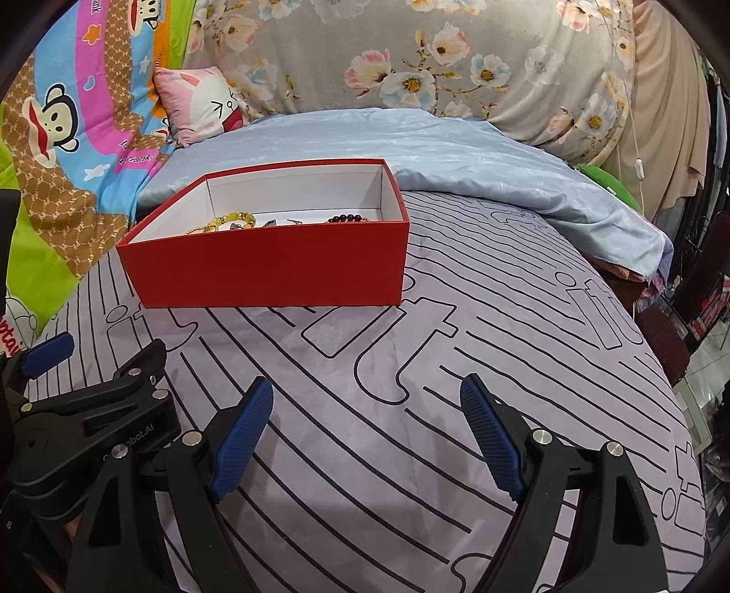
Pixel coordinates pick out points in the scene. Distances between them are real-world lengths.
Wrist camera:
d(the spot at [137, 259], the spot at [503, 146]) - 1.01 meters
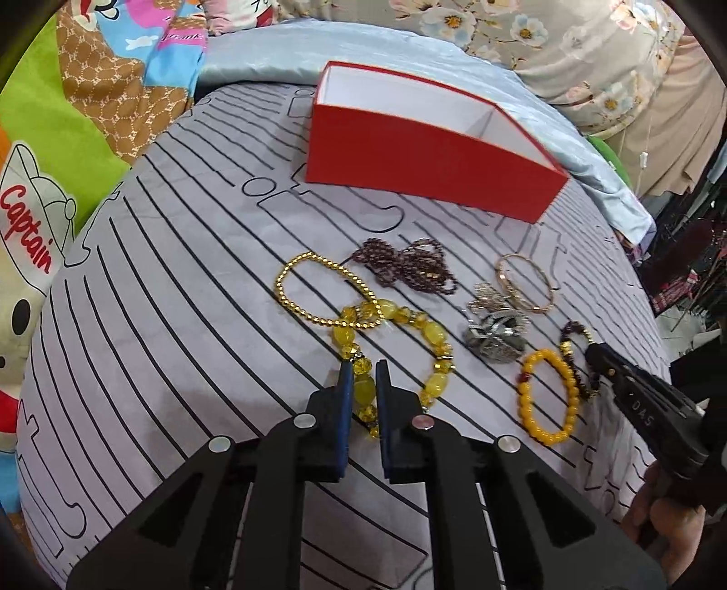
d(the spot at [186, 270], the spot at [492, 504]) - 0.18 meters
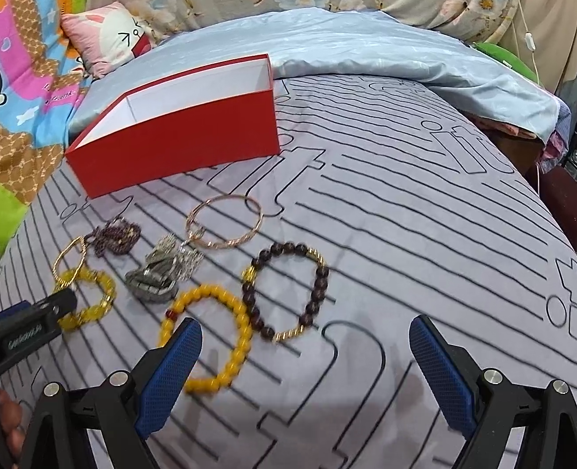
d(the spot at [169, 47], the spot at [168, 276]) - 0.99 meters
